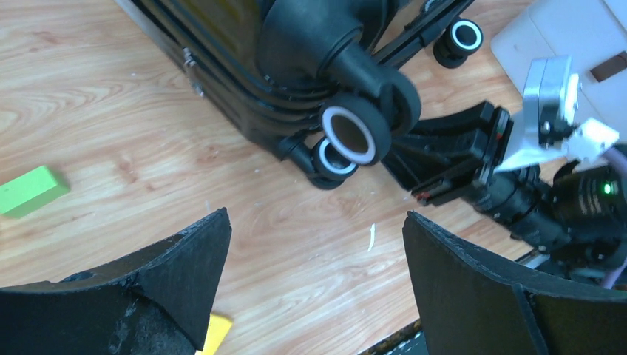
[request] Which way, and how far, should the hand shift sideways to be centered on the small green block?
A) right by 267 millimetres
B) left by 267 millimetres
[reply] B) left by 267 millimetres
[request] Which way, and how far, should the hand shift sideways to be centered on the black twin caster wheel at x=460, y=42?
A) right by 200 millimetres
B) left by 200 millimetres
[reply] A) right by 200 millimetres
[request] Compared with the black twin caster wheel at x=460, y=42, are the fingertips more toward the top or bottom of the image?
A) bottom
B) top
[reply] A) bottom
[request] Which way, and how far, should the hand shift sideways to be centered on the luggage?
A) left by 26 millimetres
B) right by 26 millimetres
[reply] A) left by 26 millimetres
